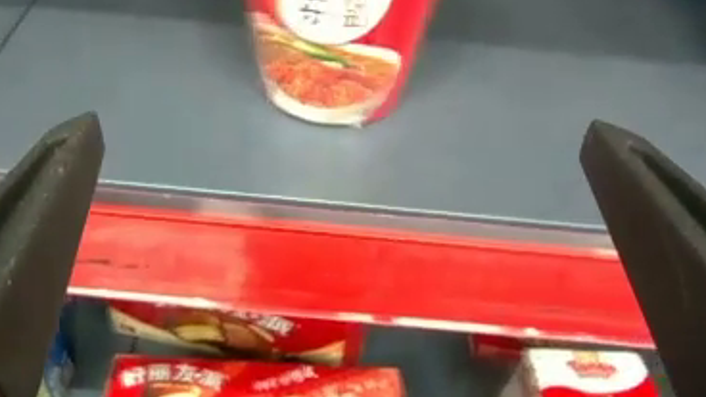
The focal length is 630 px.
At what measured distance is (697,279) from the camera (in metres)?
0.092

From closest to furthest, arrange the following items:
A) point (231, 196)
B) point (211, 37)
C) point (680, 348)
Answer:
point (680, 348) → point (231, 196) → point (211, 37)

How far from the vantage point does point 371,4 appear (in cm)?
24.0

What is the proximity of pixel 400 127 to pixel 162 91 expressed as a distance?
11.4cm

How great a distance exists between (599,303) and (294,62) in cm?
16.1

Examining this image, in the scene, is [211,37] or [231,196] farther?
[211,37]

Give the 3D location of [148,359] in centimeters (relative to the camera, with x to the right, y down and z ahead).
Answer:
(-16.7, 13.0, 51.3)

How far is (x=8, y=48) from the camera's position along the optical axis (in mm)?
299

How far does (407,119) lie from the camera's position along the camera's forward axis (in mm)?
298

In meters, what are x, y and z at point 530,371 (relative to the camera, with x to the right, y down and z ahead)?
(0.142, 0.138, 0.534)

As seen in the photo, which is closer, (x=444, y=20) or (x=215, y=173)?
(x=215, y=173)

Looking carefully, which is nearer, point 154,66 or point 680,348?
point 680,348

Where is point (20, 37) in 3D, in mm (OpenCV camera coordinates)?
(-172, -83, 306)

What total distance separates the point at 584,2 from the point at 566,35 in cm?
4.5

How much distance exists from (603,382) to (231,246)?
1.287 ft

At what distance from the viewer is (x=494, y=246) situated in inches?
10.16

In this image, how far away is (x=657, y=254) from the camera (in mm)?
102

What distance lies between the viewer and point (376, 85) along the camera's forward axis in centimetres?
27.3

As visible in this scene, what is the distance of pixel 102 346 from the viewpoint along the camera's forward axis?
2.025ft

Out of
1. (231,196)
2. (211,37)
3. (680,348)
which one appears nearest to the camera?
(680,348)

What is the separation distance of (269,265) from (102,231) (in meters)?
0.068

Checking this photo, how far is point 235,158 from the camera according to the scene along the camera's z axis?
0.876 ft

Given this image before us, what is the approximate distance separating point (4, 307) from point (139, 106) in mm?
219
